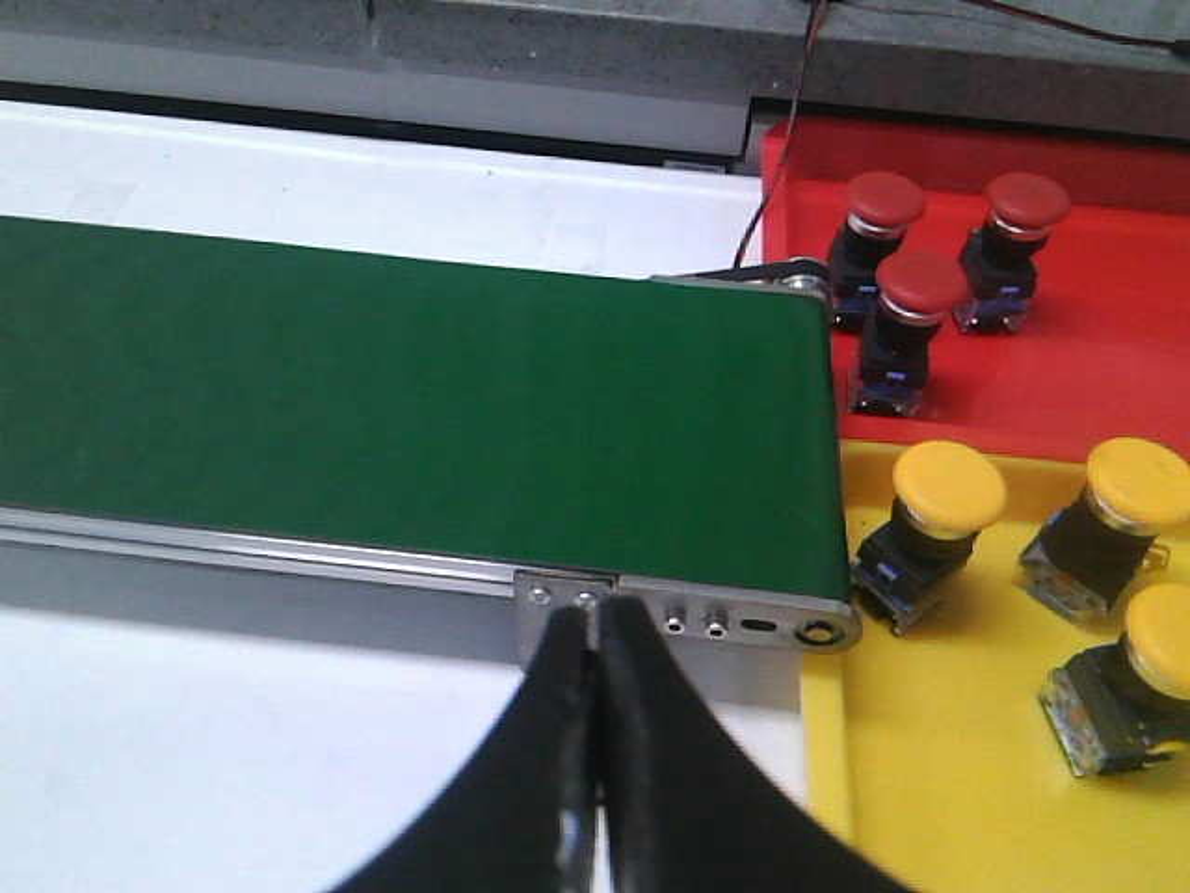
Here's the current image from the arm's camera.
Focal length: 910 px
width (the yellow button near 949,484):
3.5 centimeters
